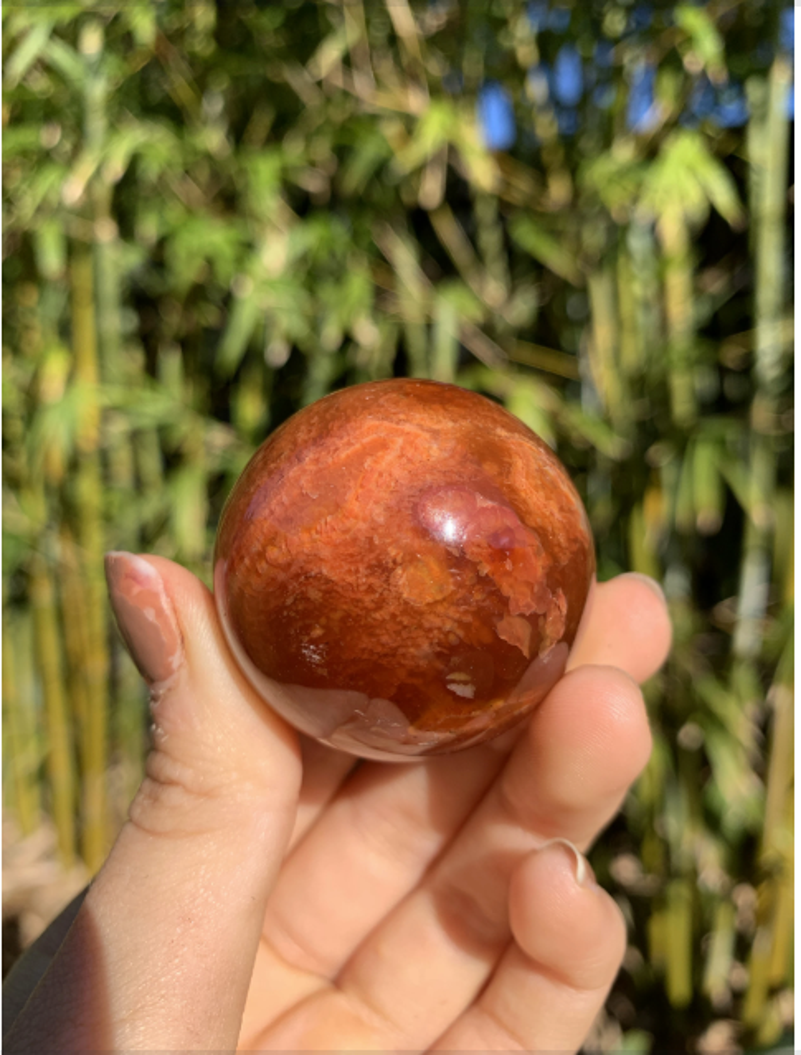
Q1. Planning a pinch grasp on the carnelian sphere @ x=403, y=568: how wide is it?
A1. About 0.051 meters.

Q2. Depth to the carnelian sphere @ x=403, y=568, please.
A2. 0.154 meters, roughly.

